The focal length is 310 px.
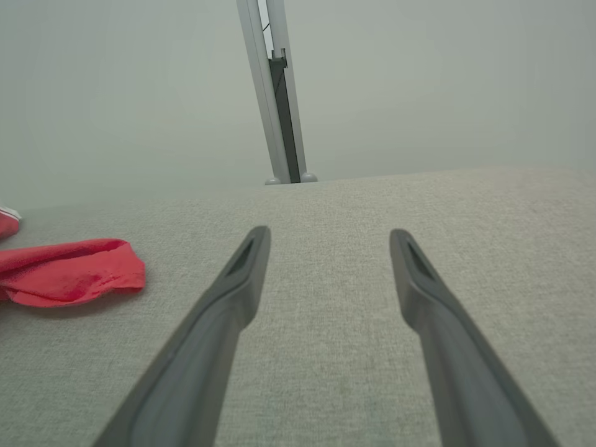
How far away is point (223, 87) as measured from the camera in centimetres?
61.8

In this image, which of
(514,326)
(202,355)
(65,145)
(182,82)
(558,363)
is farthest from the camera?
(65,145)

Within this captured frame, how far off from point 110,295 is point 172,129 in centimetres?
51.4

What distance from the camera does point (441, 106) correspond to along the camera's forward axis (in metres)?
0.588

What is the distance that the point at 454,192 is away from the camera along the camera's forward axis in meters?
0.310

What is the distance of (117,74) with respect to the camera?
2.045 ft

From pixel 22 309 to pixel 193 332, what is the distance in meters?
0.258

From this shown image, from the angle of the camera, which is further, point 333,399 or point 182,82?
point 182,82

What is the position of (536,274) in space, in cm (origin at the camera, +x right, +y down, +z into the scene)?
(16.7, 3.6, 19.3)

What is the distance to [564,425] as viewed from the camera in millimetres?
120

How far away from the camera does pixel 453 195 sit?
305mm

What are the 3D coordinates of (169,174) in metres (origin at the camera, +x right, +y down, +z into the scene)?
(-0.290, -0.112, 0.730)

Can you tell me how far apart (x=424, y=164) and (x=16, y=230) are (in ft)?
2.251

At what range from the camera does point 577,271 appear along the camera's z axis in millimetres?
190

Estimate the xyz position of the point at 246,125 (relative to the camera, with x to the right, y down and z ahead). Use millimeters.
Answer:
(-106, -205, 652)

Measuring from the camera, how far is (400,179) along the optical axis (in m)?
0.368

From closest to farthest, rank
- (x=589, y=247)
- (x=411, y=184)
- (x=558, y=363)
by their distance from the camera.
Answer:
(x=558, y=363) < (x=589, y=247) < (x=411, y=184)

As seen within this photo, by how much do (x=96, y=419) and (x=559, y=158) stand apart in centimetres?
85.4

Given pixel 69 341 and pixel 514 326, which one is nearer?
pixel 514 326

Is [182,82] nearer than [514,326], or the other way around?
[514,326]

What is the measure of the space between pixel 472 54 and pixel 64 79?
0.799 metres

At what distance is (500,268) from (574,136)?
2.056ft

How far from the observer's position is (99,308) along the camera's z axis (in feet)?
0.766
